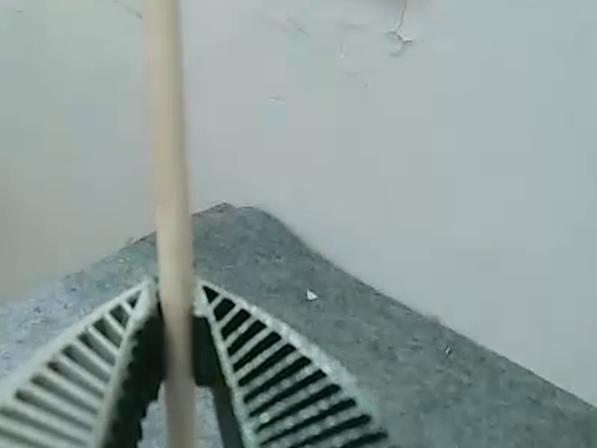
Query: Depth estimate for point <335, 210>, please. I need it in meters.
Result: 0.523 meters from the camera.
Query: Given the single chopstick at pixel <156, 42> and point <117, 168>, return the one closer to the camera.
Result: The single chopstick at pixel <156, 42> is closest.
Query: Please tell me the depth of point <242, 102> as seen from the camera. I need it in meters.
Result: Point <242, 102> sits about 0.542 meters away.
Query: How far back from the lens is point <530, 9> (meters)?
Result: Estimated at 0.388 meters.
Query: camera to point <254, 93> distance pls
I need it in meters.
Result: Maybe 0.531 meters.
